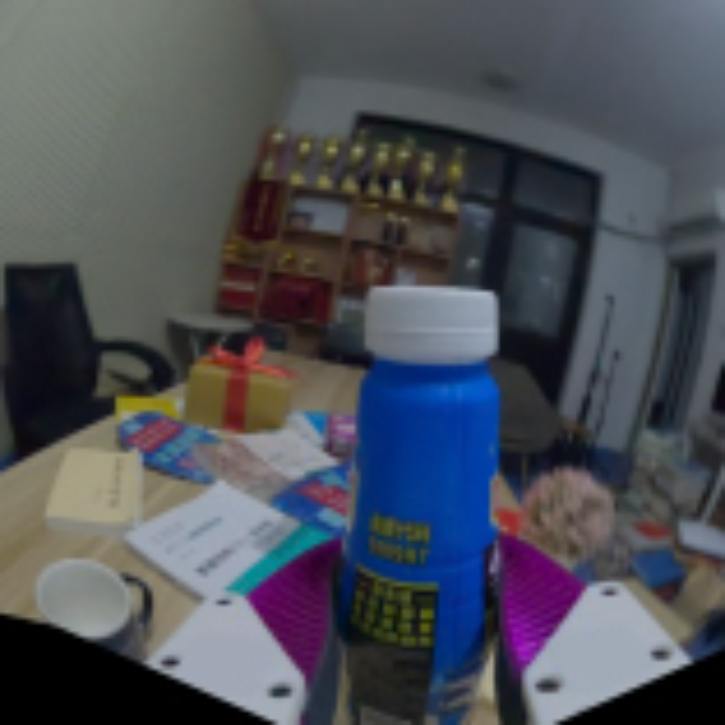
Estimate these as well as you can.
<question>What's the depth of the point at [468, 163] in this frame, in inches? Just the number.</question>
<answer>124.3</answer>
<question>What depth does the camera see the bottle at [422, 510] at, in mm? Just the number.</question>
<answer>84</answer>
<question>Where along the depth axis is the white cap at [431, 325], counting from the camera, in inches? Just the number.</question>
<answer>3.3</answer>
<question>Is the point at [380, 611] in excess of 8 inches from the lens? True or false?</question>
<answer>False</answer>
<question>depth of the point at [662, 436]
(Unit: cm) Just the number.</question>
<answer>179.1</answer>
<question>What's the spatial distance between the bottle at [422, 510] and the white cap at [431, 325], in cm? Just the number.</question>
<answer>4.0</answer>
